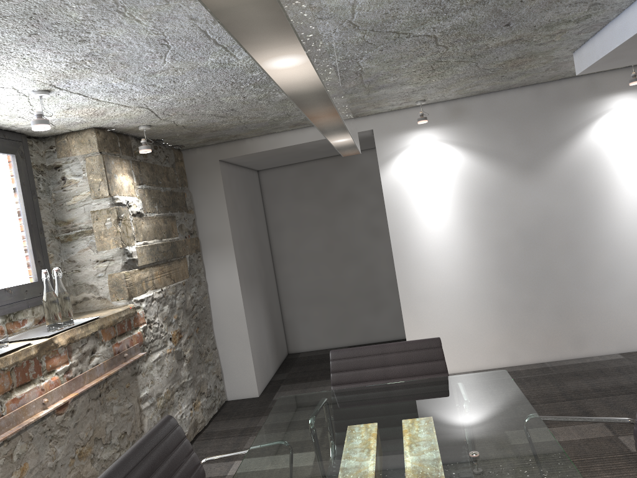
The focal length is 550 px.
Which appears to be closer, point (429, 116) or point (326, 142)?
point (429, 116)

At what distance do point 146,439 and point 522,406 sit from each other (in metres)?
1.17

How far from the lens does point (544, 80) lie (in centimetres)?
414

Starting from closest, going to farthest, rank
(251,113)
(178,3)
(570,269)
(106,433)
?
(178,3), (106,433), (251,113), (570,269)

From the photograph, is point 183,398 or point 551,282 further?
point 551,282

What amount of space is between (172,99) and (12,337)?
143 cm

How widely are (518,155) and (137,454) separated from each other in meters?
3.62

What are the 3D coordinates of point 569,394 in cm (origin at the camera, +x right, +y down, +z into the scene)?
(165, 102, 362)

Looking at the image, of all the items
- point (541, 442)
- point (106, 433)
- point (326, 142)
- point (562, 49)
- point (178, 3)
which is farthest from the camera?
point (326, 142)

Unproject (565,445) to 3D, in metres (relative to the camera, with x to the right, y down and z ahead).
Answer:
(1.31, 1.10, 2.94)

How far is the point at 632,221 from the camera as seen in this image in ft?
13.8

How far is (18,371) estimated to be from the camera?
7.43 ft

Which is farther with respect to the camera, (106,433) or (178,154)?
(178,154)

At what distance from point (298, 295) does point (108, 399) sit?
10.4ft

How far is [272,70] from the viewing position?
804 mm

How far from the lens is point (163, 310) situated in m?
3.73

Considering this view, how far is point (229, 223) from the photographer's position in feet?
15.1

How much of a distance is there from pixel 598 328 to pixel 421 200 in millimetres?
1679

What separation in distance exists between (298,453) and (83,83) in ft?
5.87

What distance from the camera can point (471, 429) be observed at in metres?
1.65

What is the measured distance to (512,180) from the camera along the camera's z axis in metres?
4.29

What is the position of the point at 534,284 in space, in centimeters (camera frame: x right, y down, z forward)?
(169, 35, 431)

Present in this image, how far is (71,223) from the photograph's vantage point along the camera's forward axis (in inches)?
131
